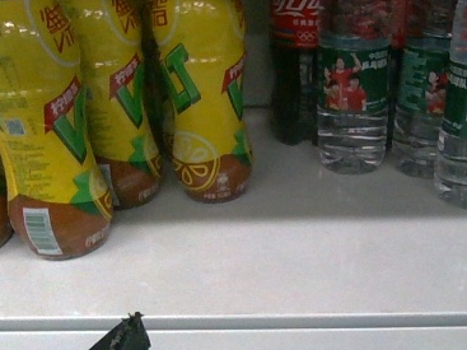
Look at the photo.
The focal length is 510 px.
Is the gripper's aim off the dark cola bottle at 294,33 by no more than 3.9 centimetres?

Yep

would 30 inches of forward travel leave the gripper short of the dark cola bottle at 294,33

Nope

